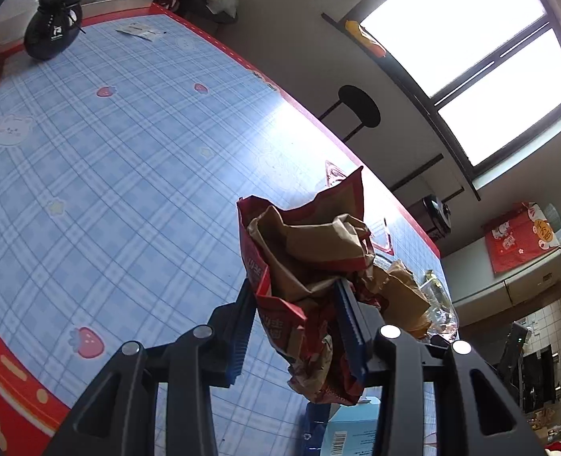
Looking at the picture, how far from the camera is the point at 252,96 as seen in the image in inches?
16.63

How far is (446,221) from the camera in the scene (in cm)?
117.5

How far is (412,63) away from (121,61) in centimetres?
141.5

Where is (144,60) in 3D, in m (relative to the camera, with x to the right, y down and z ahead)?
(-0.232, -0.274, 0.291)

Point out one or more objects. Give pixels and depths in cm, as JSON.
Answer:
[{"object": "blue checked table", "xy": [116, 177], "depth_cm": 20.2}]

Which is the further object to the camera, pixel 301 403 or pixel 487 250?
pixel 487 250

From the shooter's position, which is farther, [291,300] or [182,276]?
[182,276]

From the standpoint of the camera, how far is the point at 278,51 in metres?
1.017

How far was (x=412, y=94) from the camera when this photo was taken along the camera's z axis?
1023mm

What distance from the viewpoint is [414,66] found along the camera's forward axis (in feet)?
3.352

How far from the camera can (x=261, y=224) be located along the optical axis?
0.357ft

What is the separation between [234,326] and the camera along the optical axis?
0.081m

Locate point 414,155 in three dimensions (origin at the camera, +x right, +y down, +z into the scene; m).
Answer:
(0.820, -0.448, 1.304)

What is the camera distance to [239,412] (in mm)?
170

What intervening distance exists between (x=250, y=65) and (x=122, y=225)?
49.4cm

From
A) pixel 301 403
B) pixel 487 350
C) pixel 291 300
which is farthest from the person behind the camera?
pixel 487 350

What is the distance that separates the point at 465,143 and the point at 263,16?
4.965 feet

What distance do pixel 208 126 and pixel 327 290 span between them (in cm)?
29.4
